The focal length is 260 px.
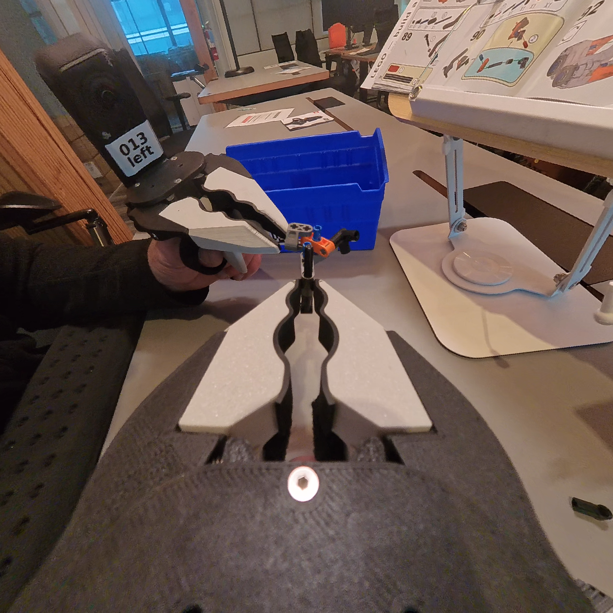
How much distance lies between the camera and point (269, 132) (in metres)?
0.984

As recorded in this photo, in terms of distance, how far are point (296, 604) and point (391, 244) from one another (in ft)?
1.257

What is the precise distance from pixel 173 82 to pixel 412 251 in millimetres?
5964

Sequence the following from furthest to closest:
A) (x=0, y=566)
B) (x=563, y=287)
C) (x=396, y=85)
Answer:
(x=396, y=85), (x=563, y=287), (x=0, y=566)

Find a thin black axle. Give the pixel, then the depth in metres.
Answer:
[307, 260], 0.148 metres

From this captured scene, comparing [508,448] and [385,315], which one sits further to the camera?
[385,315]

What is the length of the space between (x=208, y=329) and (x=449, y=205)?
339 mm

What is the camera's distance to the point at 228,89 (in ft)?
4.951

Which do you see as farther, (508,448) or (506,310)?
(506,310)

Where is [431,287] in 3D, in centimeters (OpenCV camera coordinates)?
(14.9, -2.3, 30.7)

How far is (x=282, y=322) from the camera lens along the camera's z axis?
0.098 m

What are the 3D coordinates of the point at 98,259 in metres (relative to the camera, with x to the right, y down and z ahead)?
(-0.241, -0.054, 0.299)

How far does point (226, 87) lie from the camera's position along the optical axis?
1.604 metres

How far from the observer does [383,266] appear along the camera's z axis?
350 millimetres

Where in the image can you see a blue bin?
(315, 185)

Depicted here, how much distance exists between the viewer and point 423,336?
0.268 m

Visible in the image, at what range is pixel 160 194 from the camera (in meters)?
0.197

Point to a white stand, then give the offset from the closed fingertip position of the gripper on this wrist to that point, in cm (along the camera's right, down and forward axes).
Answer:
(481, 298), offset (19.4, 0.6, 13.4)

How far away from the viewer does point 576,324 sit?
248 millimetres

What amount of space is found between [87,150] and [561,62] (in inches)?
148.66
